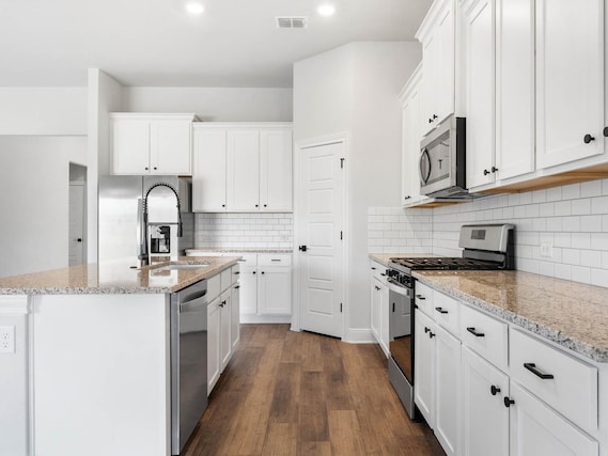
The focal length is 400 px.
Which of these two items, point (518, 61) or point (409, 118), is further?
point (409, 118)

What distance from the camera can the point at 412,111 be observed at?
359 cm

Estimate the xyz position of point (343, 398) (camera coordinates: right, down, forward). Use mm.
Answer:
(274, 1178, 2744)

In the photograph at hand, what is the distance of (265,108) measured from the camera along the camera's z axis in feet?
17.9

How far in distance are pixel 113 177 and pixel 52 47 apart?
1480 millimetres

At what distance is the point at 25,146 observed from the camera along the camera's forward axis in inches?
246

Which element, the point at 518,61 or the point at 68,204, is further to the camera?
the point at 68,204

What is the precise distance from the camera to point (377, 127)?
4118 millimetres

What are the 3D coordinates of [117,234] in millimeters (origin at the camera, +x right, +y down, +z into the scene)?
(-2175, 74, 4702)

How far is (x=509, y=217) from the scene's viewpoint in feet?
8.13

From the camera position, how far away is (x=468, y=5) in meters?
2.24

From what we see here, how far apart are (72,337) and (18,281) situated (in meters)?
0.41

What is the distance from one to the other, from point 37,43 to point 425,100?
159 inches

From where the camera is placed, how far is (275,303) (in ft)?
16.0

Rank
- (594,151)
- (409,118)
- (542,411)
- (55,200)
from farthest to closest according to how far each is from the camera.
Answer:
(55,200) → (409,118) → (594,151) → (542,411)

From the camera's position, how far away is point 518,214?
92.8 inches

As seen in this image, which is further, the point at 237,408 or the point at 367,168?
the point at 367,168

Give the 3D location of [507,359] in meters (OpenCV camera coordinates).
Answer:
(0.66, 0.43, 1.28)

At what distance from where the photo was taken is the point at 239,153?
508 centimetres

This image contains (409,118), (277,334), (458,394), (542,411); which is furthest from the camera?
(277,334)

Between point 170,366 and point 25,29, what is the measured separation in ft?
12.9

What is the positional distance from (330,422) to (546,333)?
1744 mm

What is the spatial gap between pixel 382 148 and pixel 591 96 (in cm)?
284
